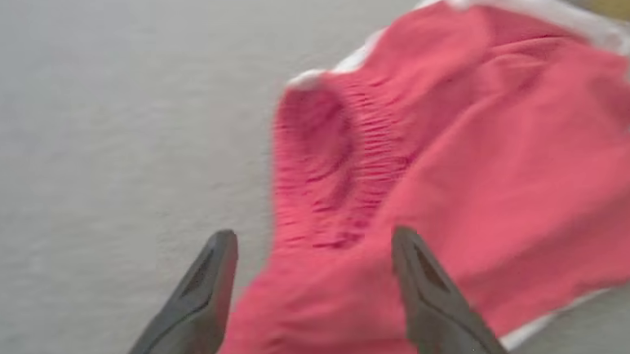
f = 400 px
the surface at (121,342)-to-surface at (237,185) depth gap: 5.2cm.
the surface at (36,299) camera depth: 15.5cm.
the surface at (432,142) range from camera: 18.8cm.
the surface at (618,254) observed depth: 20.2cm.
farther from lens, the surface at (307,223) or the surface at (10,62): The surface at (10,62).
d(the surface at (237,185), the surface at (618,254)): 20.0cm.
